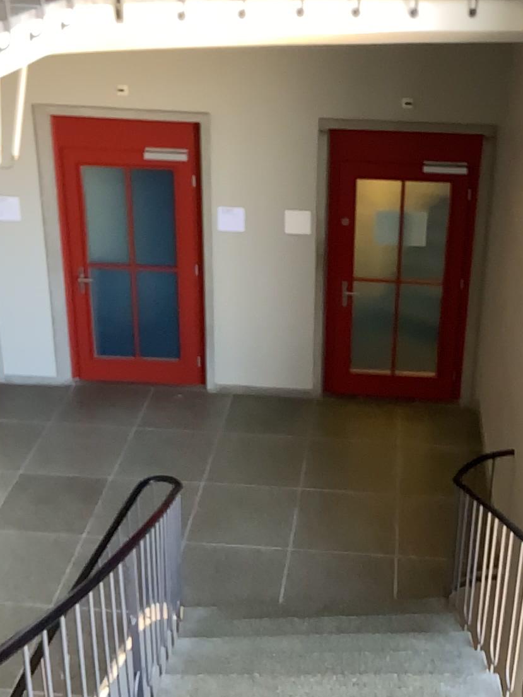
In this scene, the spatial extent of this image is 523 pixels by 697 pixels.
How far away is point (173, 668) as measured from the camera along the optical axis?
4834 mm

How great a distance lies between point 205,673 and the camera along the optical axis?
15.8 feet

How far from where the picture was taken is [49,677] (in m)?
3.02

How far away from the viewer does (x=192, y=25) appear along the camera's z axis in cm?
465
